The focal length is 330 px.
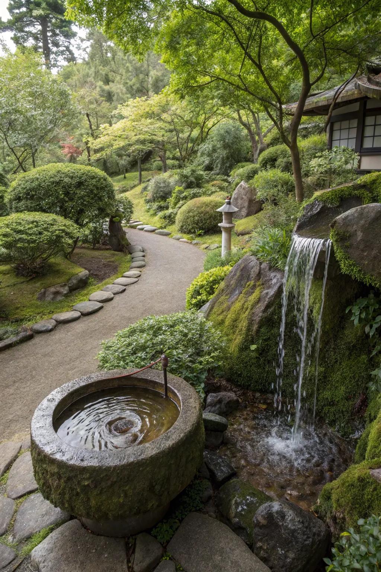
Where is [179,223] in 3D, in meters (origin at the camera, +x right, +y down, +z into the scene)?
(-0.49, -2.68, 14.30)

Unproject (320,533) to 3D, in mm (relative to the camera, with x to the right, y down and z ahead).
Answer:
(971, 1849, 2496)

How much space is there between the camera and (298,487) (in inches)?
130

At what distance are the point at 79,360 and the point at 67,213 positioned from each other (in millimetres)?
5724

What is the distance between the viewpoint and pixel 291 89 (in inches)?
657

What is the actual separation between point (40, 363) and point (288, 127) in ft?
47.6

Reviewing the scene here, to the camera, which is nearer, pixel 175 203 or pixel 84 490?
pixel 84 490

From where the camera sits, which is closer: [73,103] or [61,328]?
[61,328]

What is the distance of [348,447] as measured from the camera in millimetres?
3734

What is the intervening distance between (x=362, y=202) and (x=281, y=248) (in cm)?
124

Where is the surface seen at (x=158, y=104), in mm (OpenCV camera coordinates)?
(-1676, -9575, 17609)

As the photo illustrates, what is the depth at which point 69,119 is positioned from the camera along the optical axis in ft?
50.7

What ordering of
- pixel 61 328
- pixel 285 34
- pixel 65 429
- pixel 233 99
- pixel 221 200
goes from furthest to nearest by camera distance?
pixel 221 200
pixel 233 99
pixel 61 328
pixel 285 34
pixel 65 429

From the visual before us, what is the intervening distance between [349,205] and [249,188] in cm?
839

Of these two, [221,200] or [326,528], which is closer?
[326,528]

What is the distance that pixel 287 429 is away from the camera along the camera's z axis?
164 inches

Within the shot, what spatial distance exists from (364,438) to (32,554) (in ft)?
10.0

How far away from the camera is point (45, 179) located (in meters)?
9.62

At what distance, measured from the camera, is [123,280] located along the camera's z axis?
9195mm

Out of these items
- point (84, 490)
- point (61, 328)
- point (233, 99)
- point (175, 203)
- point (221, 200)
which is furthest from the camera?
point (175, 203)

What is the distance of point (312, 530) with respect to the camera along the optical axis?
249 centimetres

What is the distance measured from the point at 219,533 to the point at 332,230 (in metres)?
3.06

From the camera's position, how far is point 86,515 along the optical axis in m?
2.39
